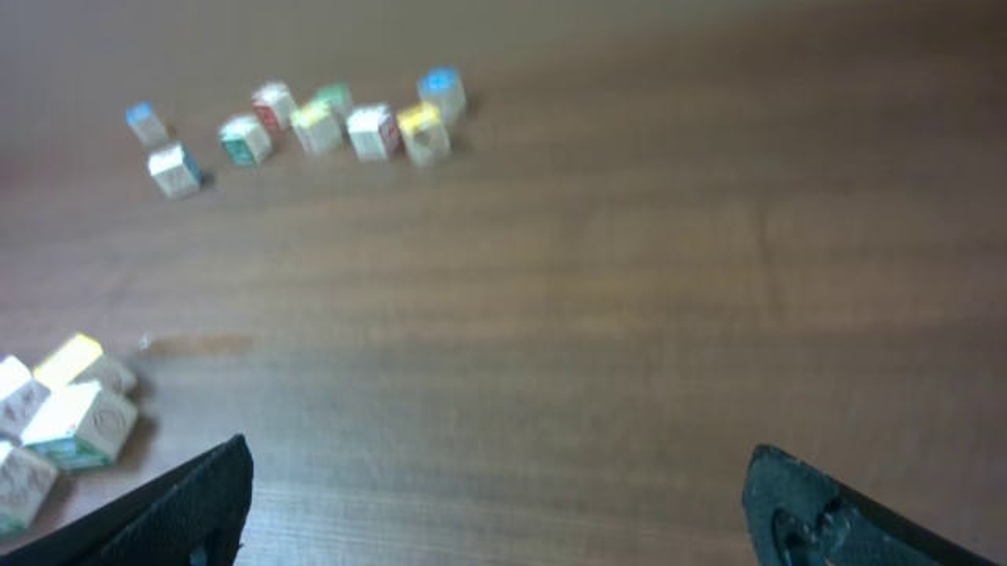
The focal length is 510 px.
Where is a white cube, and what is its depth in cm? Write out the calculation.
Position in the image: (372, 128)
Endpoints: (365, 105), (381, 159)
Apparent size = sqrt((381 - 365)^2 + (159 - 105)^2) = 56 px
True size ≈ 4.9 cm
Depth = focal length * true size / apparent size = 510 * 4.9 / 56 = 44.6 cm
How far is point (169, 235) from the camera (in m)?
0.424
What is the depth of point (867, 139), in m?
0.316
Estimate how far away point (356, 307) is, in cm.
30.7
